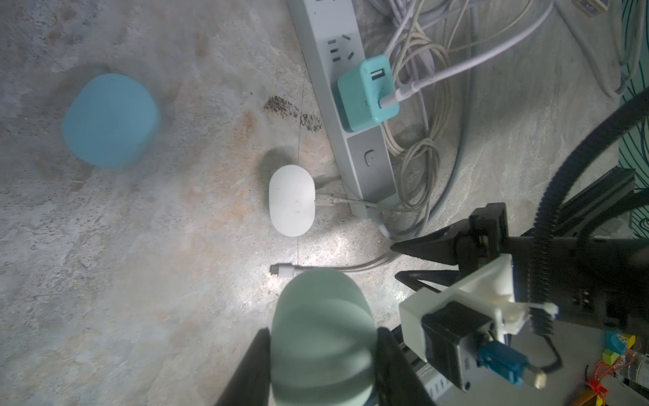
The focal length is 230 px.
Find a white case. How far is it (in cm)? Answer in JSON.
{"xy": [291, 200], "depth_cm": 19.6}
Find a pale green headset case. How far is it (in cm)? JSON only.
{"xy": [323, 308], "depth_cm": 8.1}
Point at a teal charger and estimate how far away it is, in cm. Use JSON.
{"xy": [365, 92], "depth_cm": 15.9}
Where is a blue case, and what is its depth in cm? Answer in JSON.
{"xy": [110, 119], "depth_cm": 15.1}
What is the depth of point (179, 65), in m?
0.179
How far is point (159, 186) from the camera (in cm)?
18.6
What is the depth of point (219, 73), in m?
0.189
